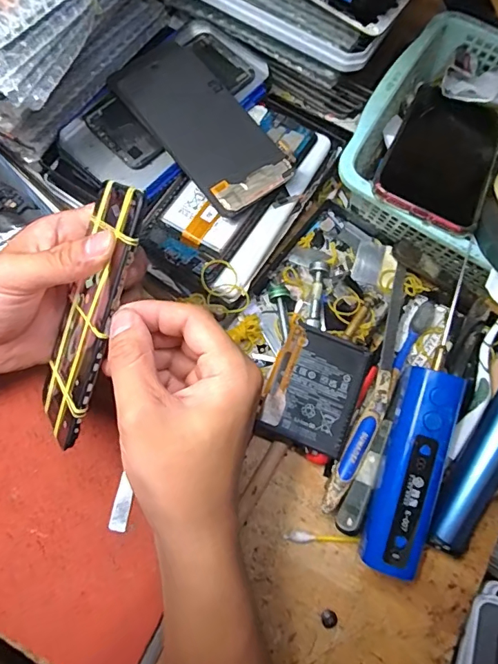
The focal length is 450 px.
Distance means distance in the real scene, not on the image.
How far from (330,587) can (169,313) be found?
21.9 centimetres

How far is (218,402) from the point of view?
22.3 cm

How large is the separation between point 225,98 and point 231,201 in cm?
9.6

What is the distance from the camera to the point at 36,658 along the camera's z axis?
0.288 meters

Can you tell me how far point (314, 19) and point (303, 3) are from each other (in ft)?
0.046

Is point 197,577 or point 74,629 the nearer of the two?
point 197,577

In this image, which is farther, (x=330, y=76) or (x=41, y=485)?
(x=330, y=76)

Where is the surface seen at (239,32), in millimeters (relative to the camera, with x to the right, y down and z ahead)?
(-8, -255, 386)

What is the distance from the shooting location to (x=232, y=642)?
0.216m

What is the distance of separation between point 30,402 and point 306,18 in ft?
1.169

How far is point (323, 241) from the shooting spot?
383 millimetres

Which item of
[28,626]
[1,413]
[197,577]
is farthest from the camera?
[1,413]

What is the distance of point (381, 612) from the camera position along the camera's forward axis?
307mm

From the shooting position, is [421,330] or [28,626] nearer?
[28,626]

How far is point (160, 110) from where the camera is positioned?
367 millimetres

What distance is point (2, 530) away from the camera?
306 mm

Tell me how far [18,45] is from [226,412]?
255 mm

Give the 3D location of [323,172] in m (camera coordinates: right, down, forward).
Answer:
(0.061, -0.130, 0.371)

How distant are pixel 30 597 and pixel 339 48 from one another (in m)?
0.448

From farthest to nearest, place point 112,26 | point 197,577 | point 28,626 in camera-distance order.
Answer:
point 112,26, point 28,626, point 197,577

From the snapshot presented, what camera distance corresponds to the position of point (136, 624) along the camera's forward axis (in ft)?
0.971

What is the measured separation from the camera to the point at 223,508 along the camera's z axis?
222mm

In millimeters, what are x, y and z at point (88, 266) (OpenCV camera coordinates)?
(-88, -36, 249)
